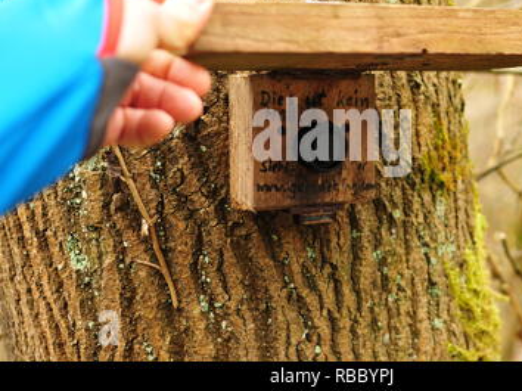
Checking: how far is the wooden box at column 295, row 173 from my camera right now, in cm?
65.4 centimetres
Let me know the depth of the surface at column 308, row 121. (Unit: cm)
64.9 centimetres
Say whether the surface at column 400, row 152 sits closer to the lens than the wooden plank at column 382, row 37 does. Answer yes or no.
No
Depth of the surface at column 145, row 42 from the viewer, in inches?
19.3 inches
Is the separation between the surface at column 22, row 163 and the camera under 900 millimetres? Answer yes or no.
Yes
